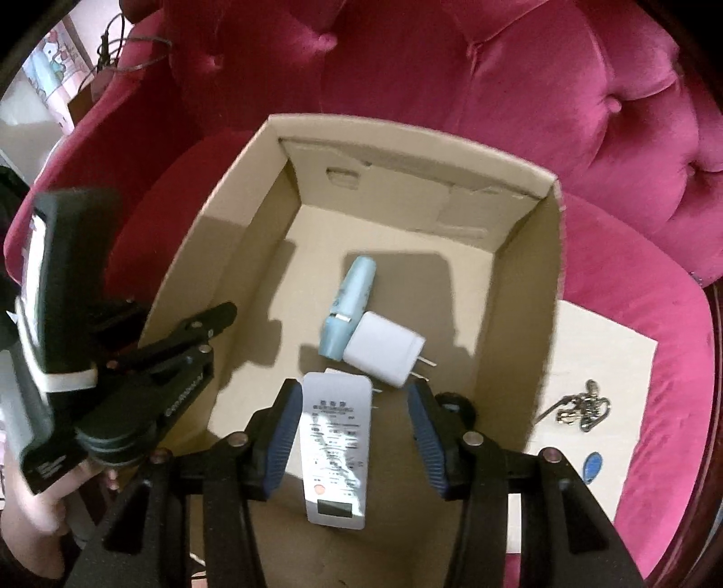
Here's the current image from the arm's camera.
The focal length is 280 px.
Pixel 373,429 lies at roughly 8.2 inches from the camera.
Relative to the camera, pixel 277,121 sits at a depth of 6.7 inches.
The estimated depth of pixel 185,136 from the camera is 13.9 inches.
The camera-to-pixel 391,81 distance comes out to 9.5 inches.
